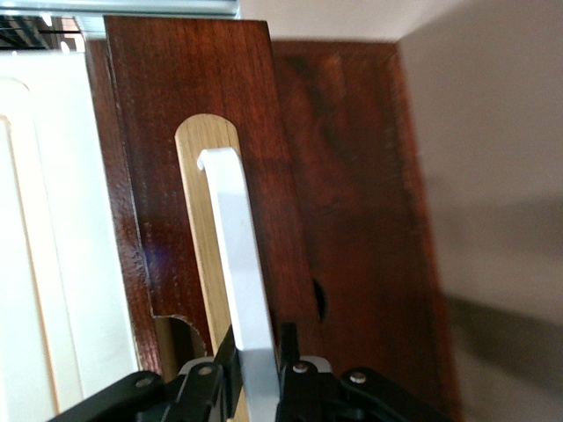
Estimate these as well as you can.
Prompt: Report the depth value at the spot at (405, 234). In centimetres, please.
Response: about 23.2 centimetres

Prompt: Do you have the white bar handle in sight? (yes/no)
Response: yes

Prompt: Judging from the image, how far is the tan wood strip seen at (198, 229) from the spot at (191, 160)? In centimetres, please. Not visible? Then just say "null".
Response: about 3.1 centimetres

